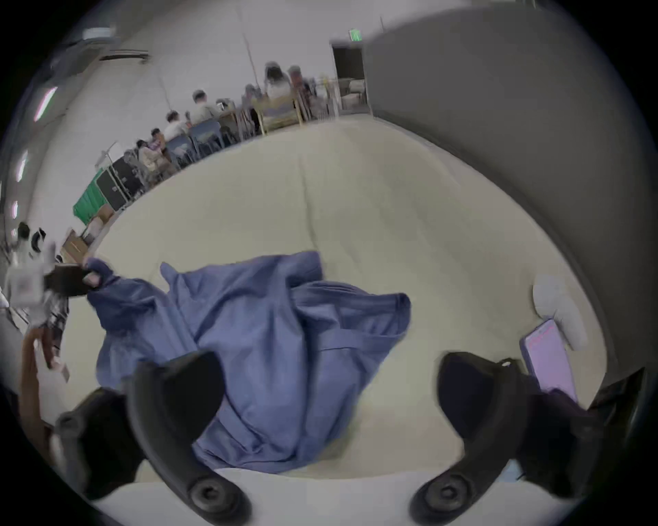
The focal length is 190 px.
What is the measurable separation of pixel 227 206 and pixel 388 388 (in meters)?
0.471

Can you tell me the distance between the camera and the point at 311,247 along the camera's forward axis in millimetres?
284

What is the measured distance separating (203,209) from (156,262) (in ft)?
0.607

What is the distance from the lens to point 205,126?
1951 millimetres

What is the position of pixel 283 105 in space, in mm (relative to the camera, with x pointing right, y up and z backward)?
(-582, 2047, -1957)

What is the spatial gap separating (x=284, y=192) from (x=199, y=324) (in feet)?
1.011

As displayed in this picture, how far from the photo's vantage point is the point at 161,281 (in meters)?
0.299

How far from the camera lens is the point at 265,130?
2.248m

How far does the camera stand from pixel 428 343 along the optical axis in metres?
0.175

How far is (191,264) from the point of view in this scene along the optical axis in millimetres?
310

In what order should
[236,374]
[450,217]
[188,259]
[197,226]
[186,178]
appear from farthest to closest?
[186,178] > [197,226] > [188,259] > [450,217] > [236,374]

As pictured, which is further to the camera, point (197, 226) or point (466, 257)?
point (197, 226)

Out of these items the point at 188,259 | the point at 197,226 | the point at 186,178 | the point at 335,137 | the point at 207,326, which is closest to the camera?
the point at 207,326

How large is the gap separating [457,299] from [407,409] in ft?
0.443

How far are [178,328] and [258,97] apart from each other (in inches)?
110.05

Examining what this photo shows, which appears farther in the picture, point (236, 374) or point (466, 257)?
point (466, 257)

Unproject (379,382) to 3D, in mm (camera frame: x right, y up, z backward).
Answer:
(49, -114, -162)

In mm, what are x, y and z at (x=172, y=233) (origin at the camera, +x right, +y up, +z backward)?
(-412, 80, -404)

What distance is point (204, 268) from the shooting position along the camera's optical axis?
27.6 centimetres

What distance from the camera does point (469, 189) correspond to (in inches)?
12.69

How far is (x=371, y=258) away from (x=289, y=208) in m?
0.192

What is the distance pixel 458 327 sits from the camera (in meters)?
0.177

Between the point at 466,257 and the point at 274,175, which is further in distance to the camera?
the point at 274,175
